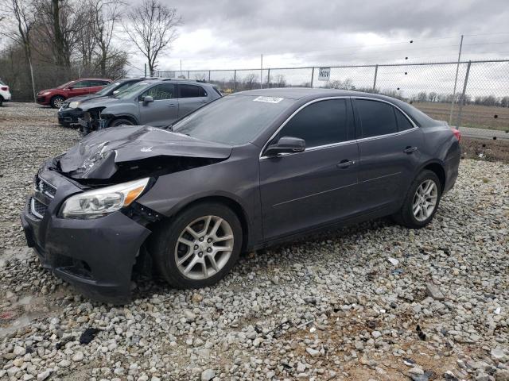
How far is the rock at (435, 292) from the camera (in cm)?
335.4
